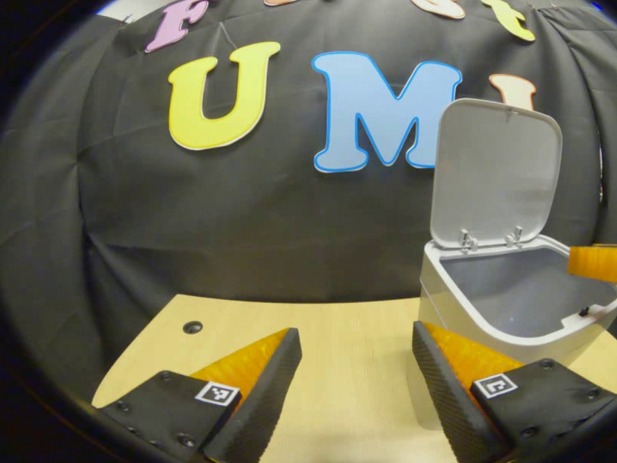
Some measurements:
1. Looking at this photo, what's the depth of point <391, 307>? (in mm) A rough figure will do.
I'd estimate 633 mm.
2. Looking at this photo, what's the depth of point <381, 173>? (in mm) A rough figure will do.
I'd estimate 538 mm.
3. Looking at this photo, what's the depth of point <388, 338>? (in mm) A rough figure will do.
I'd estimate 513 mm.
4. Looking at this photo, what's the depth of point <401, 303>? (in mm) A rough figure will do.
I'd estimate 638 mm.
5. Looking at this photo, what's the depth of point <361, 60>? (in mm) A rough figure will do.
I'd estimate 431 mm.
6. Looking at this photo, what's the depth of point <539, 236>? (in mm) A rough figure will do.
I'd estimate 250 mm.
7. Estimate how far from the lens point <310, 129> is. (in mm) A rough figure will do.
Close to 514 mm.
